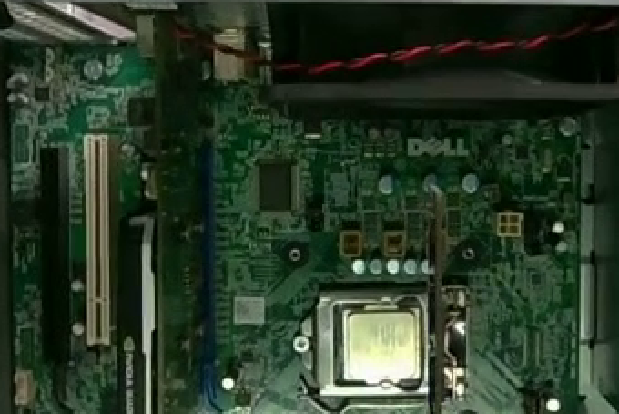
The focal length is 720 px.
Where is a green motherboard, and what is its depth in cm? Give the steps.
Location: (223, 252)
Edges: (13, 310), (578, 310)
Apparent size = 578 - 13 = 565 px
True size ≈ 24.3 cm
Depth = focal length * true size / apparent size = 720 * 24.3 / 565 = 31.0 cm
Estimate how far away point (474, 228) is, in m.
0.314
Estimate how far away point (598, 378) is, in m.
0.319
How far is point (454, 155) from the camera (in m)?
0.313
